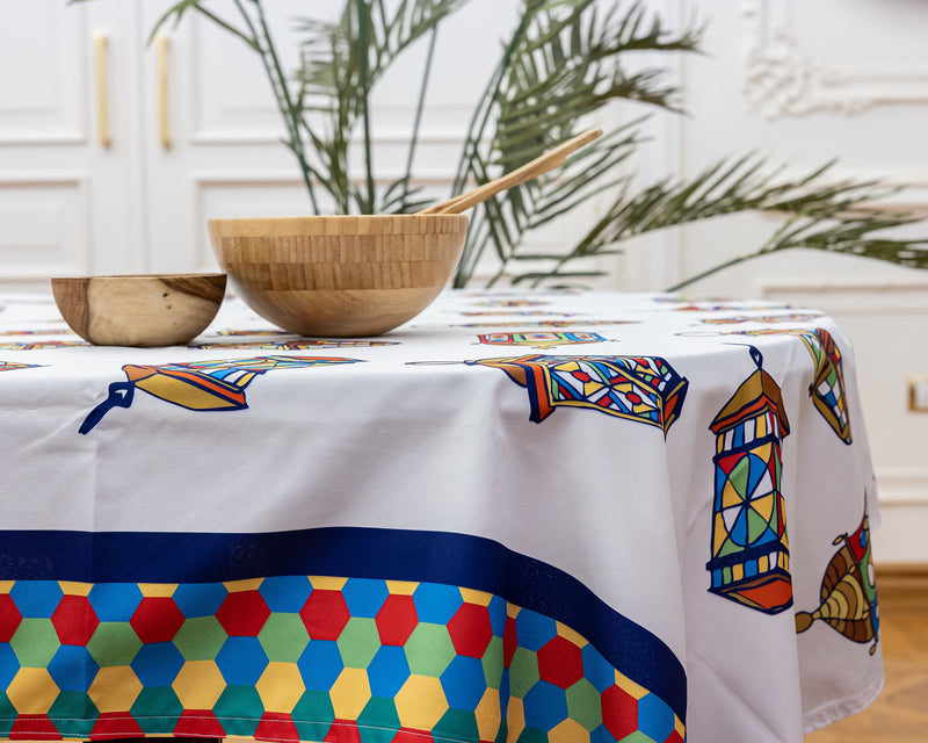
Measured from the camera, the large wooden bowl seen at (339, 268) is 1.4 metres away.
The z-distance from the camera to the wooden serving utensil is 1.5 metres.
